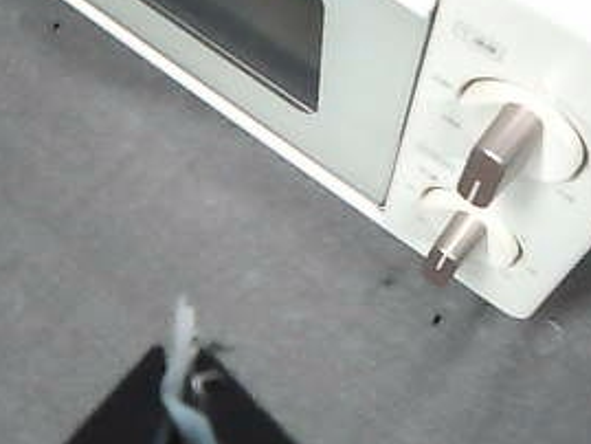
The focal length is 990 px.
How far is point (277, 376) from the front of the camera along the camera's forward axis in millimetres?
395

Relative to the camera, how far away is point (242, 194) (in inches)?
16.57

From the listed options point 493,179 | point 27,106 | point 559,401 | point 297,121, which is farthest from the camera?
point 27,106

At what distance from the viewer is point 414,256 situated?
1.358 feet

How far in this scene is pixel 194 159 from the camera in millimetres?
425

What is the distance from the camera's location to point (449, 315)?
1.330 feet

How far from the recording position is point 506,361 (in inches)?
15.77

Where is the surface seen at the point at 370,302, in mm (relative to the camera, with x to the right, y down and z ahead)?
(30, 32, 407)

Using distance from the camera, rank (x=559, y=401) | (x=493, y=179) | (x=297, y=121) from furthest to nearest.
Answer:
(x=559, y=401) → (x=297, y=121) → (x=493, y=179)

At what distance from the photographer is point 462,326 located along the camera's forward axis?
40.4 cm

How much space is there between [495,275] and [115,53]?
19.8 centimetres

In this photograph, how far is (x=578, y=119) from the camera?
0.249m

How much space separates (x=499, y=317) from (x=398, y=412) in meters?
0.056

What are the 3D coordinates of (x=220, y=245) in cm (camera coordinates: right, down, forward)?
(-3.1, 1.0, 41.3)

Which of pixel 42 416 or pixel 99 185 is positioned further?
pixel 99 185

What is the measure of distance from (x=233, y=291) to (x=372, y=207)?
67 mm

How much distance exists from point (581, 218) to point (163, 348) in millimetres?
185

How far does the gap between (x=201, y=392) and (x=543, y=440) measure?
0.993 feet

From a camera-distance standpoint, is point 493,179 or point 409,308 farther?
point 409,308

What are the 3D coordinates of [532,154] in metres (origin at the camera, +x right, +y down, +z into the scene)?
(0.063, -0.018, 0.273)

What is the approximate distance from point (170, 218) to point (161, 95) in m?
0.059

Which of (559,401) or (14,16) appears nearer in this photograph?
(559,401)

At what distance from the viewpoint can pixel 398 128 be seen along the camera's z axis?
1.040 feet
